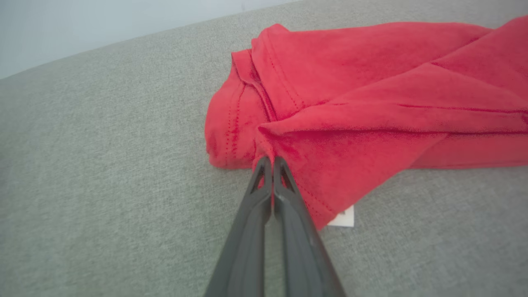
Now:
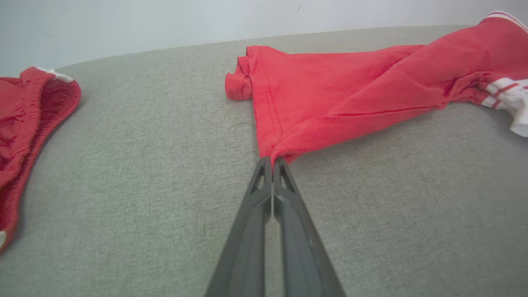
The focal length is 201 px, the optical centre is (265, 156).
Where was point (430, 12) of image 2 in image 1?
out of view
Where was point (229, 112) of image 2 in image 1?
[219, 218]
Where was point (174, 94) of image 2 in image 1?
[119, 168]
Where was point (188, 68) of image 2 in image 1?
[142, 98]
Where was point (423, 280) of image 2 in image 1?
out of view
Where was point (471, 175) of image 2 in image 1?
out of view
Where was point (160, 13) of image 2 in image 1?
out of view
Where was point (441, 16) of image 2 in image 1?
out of view
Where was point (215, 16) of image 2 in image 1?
out of view
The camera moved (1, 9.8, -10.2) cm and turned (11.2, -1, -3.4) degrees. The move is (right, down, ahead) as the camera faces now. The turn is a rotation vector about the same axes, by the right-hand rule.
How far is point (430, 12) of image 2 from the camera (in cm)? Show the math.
In image 1: out of view, so can't triangulate
Depth ~ 58.3 cm
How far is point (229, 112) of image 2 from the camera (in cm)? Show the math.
In image 1: (219, 218)
Lens distortion: small
With the camera's turn undone = (219, 218) rotated by (-11.2, 1, 3.4) degrees = (214, 261)
Disparity in y = 261 - 112 = 149 px
Pixels from centre = 261 - 156 = 105 px
Depth = (focal length * move down - pixels from centre * move ahead) / disparity = (201 * 9.8 - 105 * (-10.2)) / 149 = (1969.8 - (-1071)) / 149 = 3040.8 / 149 = 20.4 cm
